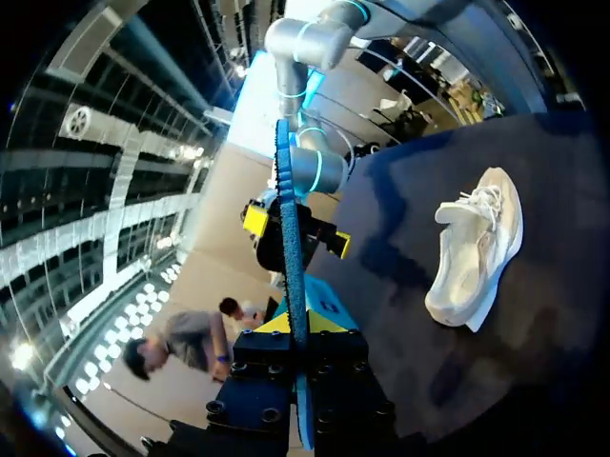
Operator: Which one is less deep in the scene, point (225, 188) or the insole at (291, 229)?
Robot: The insole at (291, 229)
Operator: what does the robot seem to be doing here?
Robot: it's holding a thin blue piece that looks like an insole, probably to put it in the white shoe.
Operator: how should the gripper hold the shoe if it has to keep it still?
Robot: gently by the heel, without crushing it
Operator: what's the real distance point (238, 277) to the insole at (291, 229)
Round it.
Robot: 2.8 metres
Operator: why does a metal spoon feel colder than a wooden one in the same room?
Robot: metal conducts heat away from your hand faster than wood does.
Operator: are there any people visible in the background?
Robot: yes, there are people in the background on the left side.
